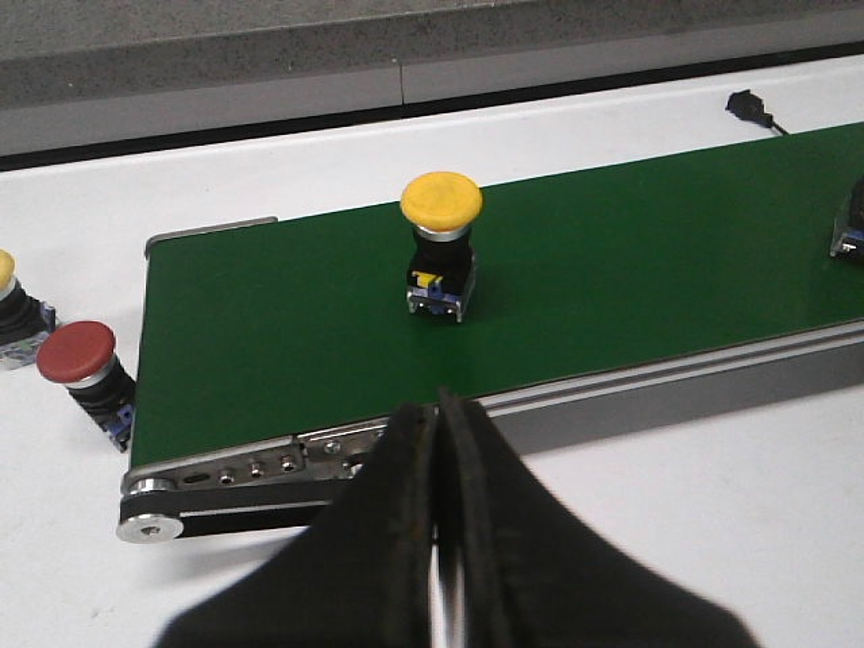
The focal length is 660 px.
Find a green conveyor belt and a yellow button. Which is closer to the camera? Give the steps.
Green conveyor belt: at (280, 330), depth ≈ 35.3 cm
Yellow button: at (442, 201), depth ≈ 29.4 cm
Compare the depths: 29.4 < 35.3
Answer: yellow button
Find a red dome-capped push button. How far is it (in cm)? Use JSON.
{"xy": [76, 351], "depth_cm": 34.2}
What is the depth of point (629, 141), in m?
0.553
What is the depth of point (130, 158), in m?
0.559
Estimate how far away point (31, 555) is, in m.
0.348
